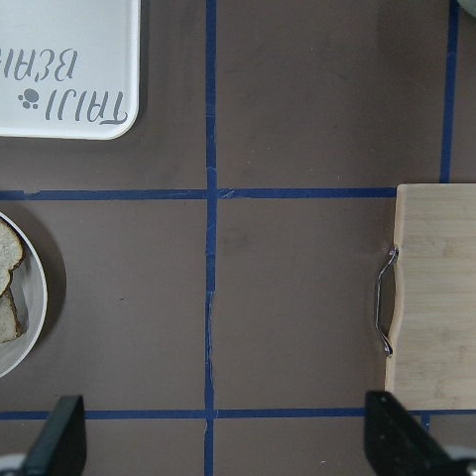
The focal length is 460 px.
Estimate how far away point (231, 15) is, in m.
0.446
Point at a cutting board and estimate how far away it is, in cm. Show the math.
Position in the image: (444, 364)
Endpoints: (444, 184), (444, 408)
Span in pixels = 408 - 184 = 224 px
Actual span ≈ 23.5 cm
Depth = focal length * actual span / span in pixels = 460 * 23.5 / 224 = 48.3 cm
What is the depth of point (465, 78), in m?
0.455
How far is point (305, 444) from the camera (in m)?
0.506
